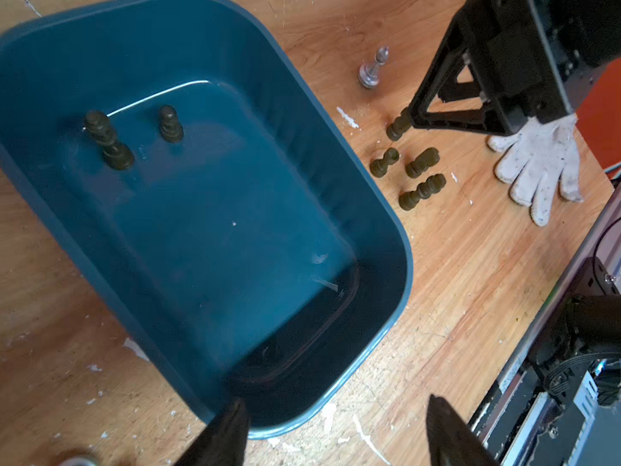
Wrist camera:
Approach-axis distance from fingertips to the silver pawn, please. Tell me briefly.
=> Around 28.0 centimetres forward.
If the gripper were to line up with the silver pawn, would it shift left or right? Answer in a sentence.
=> I'm going with right.
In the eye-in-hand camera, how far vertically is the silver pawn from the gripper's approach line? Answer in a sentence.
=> Nudge it 10.9 centimetres up.
